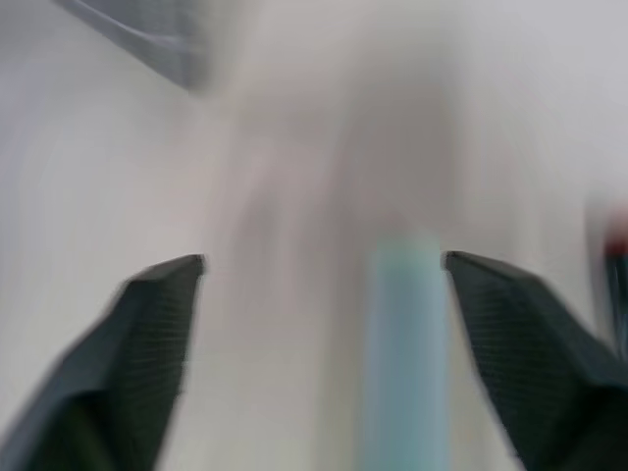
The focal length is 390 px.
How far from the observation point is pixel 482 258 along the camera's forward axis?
8.9 centimetres

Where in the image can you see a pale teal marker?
(400, 343)

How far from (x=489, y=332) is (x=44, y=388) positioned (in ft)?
0.264

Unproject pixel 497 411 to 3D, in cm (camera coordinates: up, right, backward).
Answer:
(-3.5, 3.7, -7.5)

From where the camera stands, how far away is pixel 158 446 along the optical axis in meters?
0.069

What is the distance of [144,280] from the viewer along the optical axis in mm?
74

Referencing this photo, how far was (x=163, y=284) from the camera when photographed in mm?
75

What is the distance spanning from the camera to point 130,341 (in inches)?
2.44

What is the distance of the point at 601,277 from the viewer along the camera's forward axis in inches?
5.61

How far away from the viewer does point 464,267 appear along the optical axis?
0.300 ft

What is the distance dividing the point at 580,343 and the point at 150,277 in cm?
7.5

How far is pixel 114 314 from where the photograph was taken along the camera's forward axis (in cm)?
6.6

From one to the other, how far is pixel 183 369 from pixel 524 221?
0.138m

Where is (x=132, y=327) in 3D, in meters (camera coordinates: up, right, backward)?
(-0.015, -0.029, -0.063)
